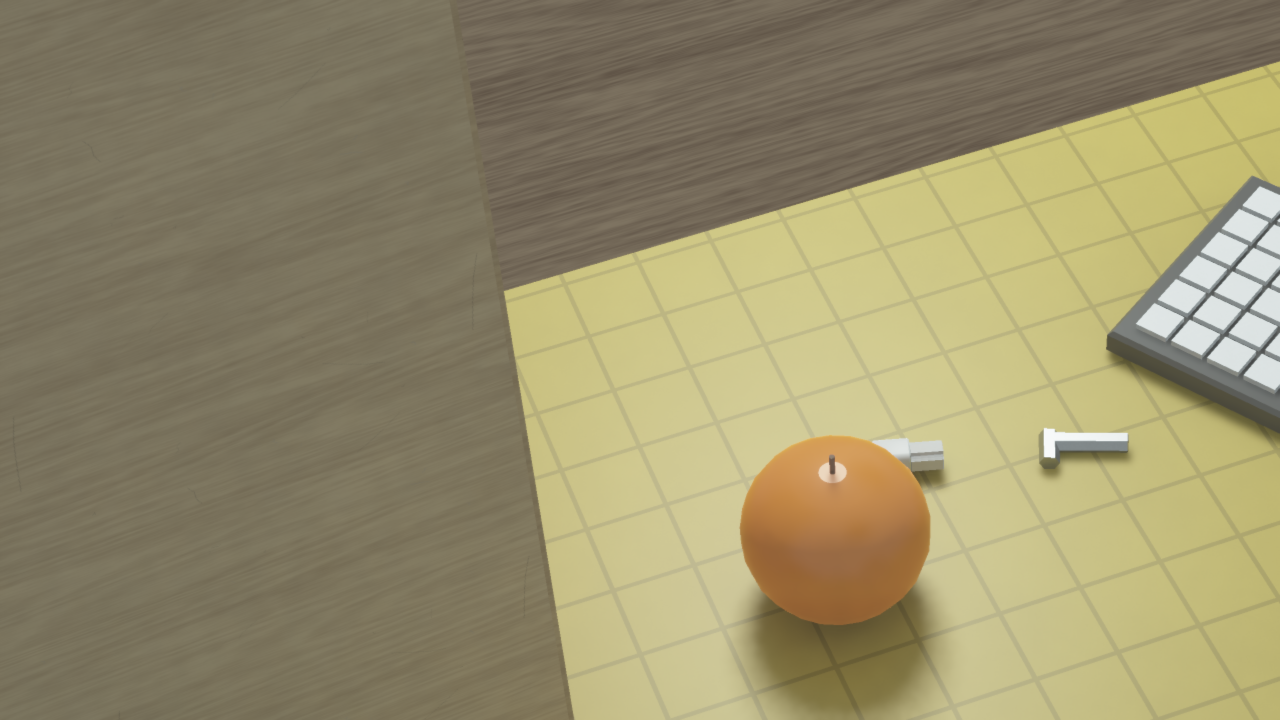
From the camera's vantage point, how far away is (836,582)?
119.5cm

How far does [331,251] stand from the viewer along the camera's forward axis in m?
0.953

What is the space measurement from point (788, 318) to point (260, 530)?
407 mm

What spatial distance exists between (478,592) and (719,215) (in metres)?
1.587

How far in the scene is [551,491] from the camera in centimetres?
130.8

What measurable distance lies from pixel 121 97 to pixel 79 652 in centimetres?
24.9

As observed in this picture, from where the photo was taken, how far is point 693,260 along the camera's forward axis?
1.402 meters

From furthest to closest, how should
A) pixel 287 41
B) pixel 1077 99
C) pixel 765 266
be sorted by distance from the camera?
1. pixel 1077 99
2. pixel 765 266
3. pixel 287 41

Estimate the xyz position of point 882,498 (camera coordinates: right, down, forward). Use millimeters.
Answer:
(102, 58, 1198)

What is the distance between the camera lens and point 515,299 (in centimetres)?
139.4

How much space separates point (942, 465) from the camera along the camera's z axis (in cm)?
129.1

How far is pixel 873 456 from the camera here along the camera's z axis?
121.3 cm

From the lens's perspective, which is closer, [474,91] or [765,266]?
[765,266]

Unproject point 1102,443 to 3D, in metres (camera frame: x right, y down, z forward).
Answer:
(0.209, 0.038, 1.292)

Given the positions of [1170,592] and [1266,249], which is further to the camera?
[1266,249]

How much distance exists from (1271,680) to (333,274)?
47.1 centimetres

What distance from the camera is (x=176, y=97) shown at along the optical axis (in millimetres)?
884

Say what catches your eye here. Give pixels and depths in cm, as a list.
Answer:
- hex key [1078,444]: 129.3 cm
